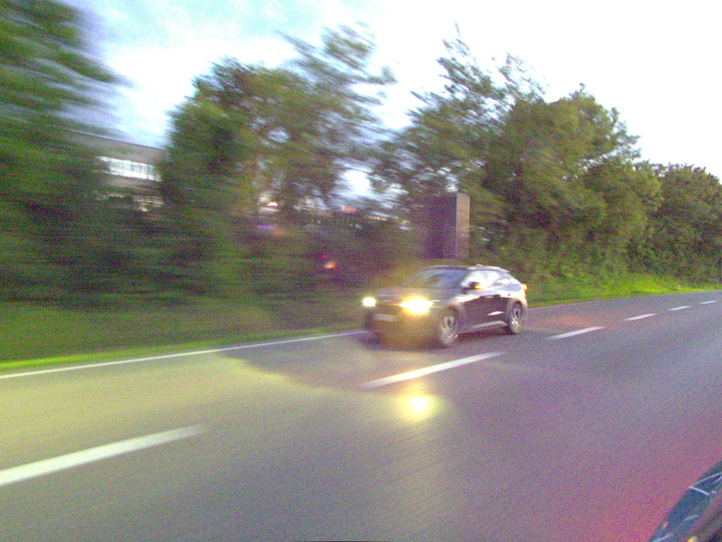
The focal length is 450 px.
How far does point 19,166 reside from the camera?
9.79 meters

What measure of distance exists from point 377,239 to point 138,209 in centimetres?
998

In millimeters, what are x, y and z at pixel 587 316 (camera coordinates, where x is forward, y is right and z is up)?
(14870, 7349, -1415)

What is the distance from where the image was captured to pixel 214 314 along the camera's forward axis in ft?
38.5

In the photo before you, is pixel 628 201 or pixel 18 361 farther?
pixel 628 201

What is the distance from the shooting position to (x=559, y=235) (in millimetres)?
30907

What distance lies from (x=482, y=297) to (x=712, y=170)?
65.0 meters

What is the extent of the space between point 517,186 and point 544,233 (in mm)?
3502

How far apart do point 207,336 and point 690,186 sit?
195 ft

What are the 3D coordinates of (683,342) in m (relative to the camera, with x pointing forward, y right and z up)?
(9.57, 6.68, -1.43)

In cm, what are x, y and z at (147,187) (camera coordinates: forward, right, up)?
(1337, -651, 244)

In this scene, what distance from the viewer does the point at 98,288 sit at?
11347 mm

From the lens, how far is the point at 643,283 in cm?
3681

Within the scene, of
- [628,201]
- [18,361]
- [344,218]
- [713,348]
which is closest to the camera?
[18,361]

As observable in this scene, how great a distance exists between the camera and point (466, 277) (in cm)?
970

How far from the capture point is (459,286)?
9.39 metres

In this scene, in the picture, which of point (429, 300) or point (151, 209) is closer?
point (429, 300)

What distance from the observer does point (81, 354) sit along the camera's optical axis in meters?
8.52

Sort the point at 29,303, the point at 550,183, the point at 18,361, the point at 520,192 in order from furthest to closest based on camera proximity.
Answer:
the point at 520,192 > the point at 550,183 > the point at 29,303 > the point at 18,361

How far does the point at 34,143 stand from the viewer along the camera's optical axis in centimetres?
1166

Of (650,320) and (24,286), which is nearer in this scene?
(24,286)

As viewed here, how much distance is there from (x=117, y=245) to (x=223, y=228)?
300cm

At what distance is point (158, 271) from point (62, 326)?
3081 millimetres
